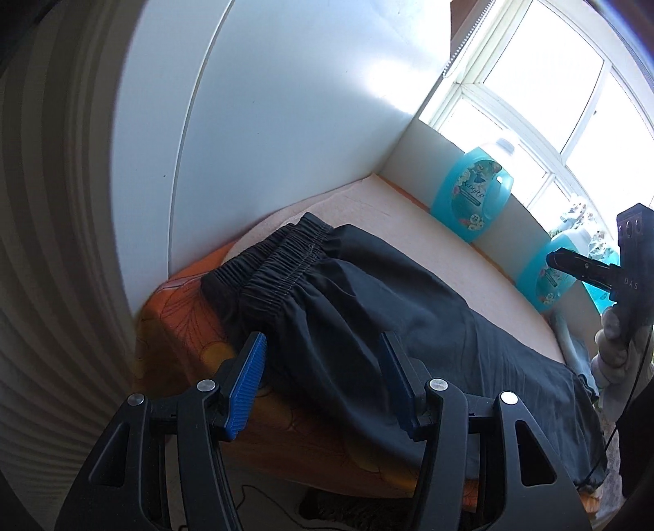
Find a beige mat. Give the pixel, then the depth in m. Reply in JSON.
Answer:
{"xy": [409, 212], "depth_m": 0.486}

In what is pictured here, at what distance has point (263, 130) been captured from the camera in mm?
152

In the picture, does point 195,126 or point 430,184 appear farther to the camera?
point 430,184

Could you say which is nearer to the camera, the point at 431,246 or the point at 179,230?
the point at 179,230

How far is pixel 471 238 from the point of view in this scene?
1.863 ft

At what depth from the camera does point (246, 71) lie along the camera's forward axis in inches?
3.84

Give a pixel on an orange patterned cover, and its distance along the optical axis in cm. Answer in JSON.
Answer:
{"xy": [179, 318], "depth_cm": 13.8}

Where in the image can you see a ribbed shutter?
[48,245]

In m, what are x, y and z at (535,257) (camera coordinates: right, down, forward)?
(0.598, -0.039, 0.518)

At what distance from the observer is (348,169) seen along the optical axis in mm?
390

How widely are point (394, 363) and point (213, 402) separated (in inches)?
2.56

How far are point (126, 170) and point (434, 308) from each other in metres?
0.251

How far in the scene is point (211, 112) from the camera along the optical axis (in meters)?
0.101

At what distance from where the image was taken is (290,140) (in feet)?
0.628

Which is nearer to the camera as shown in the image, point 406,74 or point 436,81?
point 406,74

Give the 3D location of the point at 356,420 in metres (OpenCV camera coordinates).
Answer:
(0.018, 0.079, 0.116)

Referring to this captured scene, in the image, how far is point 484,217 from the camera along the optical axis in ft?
1.720

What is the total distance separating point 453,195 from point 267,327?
566 mm

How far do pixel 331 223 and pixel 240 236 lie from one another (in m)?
0.113

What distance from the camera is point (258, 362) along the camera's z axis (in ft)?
0.328
